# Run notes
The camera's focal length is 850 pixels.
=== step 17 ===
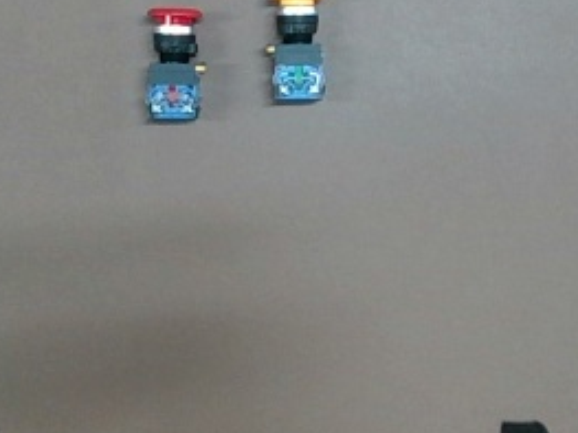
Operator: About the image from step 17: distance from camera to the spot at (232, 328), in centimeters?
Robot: 63.0 cm
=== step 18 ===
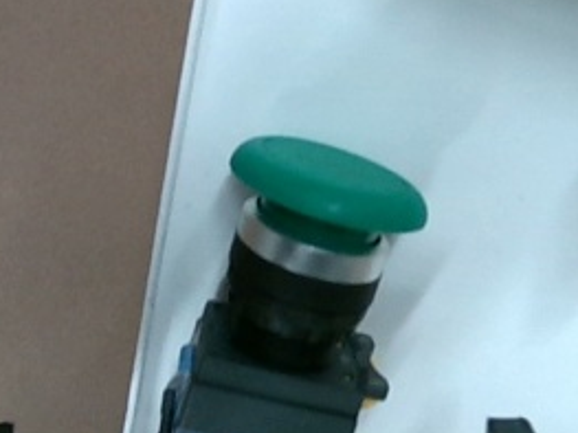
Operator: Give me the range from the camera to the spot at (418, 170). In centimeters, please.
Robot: 20.9 cm
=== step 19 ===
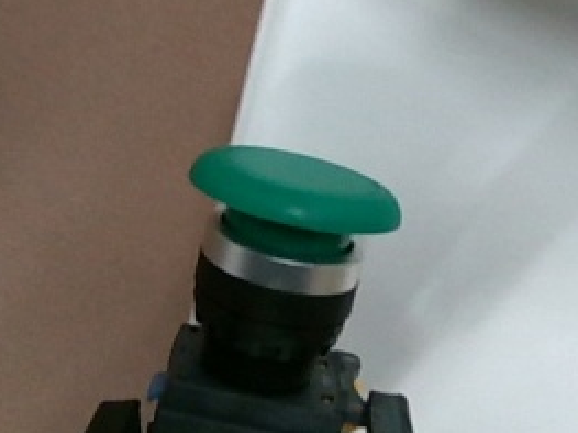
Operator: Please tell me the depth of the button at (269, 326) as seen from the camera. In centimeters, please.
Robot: 15.3 cm
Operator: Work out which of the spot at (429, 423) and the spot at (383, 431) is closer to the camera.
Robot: The spot at (383, 431)
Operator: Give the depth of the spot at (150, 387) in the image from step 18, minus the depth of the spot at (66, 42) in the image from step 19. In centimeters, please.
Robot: -5.5 cm
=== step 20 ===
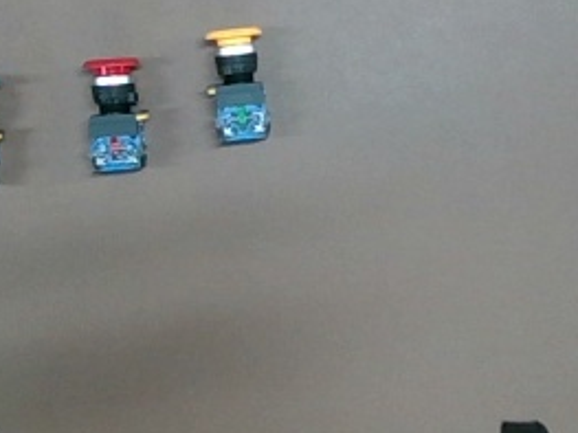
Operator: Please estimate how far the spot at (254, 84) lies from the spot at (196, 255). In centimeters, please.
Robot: 13.0 cm
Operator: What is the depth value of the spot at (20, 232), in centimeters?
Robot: 60.9 cm
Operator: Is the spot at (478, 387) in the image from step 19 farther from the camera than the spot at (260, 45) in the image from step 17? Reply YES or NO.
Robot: NO
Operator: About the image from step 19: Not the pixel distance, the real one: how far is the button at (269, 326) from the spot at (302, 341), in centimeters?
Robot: 0.7 cm
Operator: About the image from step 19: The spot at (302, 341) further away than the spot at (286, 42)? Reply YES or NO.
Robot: NO
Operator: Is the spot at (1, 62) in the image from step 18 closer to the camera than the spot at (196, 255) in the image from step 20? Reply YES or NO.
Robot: YES
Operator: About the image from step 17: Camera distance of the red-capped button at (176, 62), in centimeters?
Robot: 58.3 cm
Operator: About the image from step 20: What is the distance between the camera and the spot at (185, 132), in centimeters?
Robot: 60.1 cm
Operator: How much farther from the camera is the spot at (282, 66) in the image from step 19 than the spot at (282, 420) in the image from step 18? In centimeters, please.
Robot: 9.8 cm
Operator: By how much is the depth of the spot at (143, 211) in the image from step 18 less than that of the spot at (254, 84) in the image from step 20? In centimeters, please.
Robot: 30.8 cm
